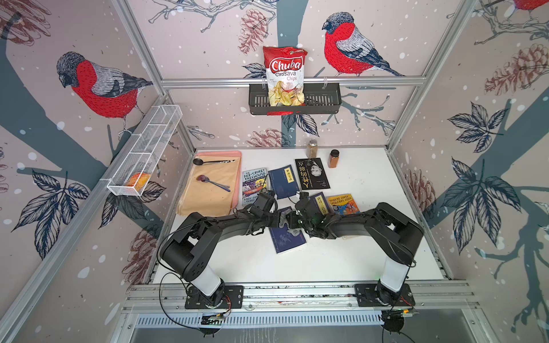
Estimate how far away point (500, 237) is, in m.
0.66
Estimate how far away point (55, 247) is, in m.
0.51
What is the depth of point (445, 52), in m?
0.84
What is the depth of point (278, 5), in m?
0.76
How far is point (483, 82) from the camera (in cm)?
68.9
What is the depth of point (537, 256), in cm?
56.5
